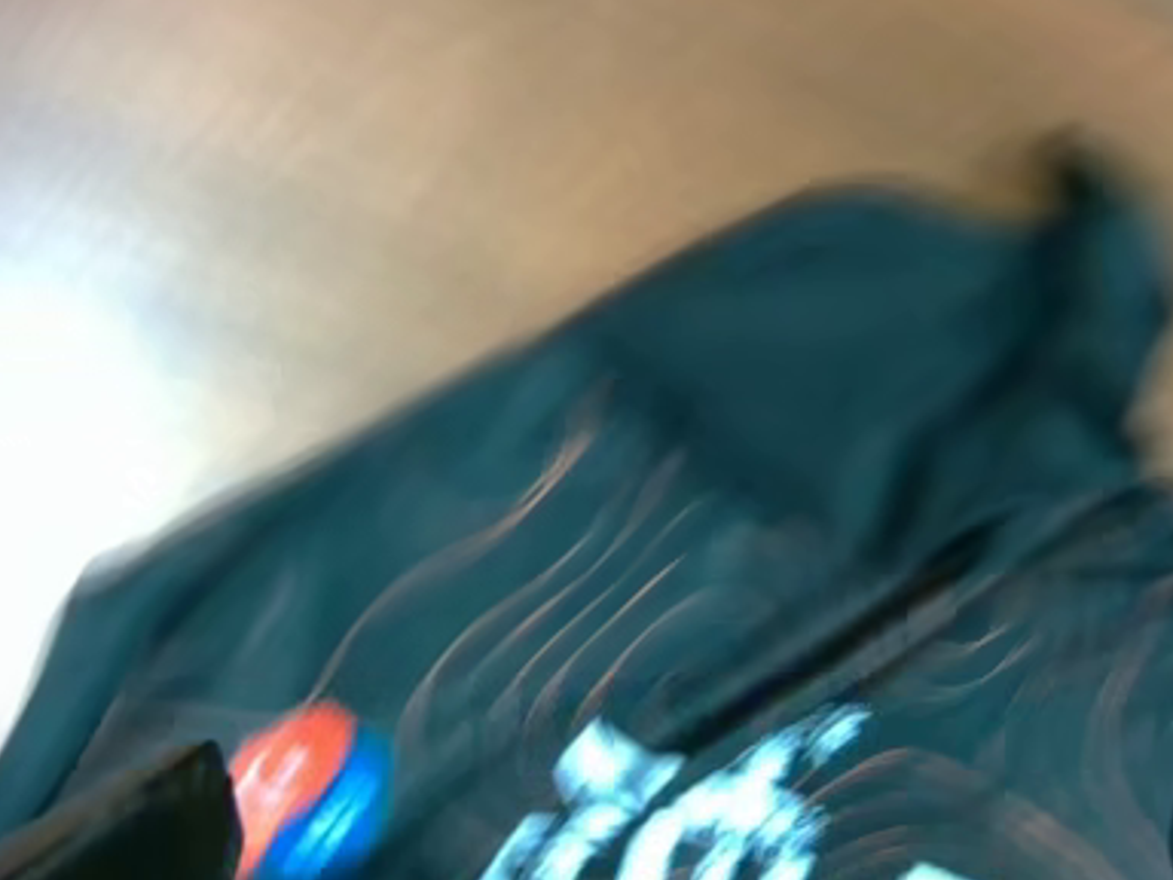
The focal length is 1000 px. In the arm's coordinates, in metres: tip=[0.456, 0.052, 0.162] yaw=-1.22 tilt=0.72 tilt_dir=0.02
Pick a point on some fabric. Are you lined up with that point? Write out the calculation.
Fabric: at (783, 621)
Spot straight below the gripper: (525, 709)
Error right in the picture: about 0.072 m
Error up in the picture: about 0.024 m
Picture right, in the arm's axes = (cos(yaw), sin(yaw)) = (cos(-1.22), sin(-1.22)) = (0.344, -0.939)
Picture up, in the arm's axes = (-sin(yaw), cos(yaw)) = (0.939, 0.344)
Move = error right * picture right + error up * picture up = 0.072 * (0.344, -0.939) + 0.024 * (0.939, 0.344) = (0.047, -0.059) m
Target = tip + move = (0.456, 0.052) + (0.047, -0.059) = (0.503, -0.007) m
Length of the move = sqrt(0.047^2 + (-0.059)^2) = 0.075 m
Lined up (within 0.02 m)? 0.075 >= 0.02, so no
